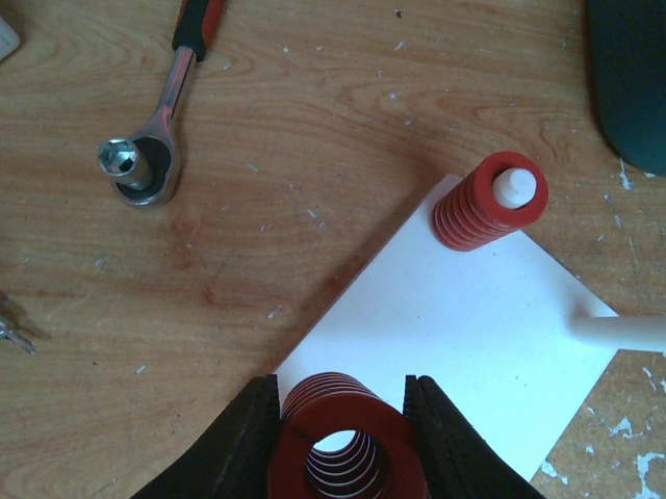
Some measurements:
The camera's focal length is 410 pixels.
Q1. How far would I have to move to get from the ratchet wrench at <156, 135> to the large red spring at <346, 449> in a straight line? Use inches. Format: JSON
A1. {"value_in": 6.4}

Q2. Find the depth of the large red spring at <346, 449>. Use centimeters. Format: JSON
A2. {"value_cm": 11.2}

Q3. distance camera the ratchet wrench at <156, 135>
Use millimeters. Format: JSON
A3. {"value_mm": 193}

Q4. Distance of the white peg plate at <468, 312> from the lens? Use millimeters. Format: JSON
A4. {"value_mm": 193}

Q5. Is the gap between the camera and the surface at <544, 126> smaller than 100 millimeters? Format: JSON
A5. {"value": false}

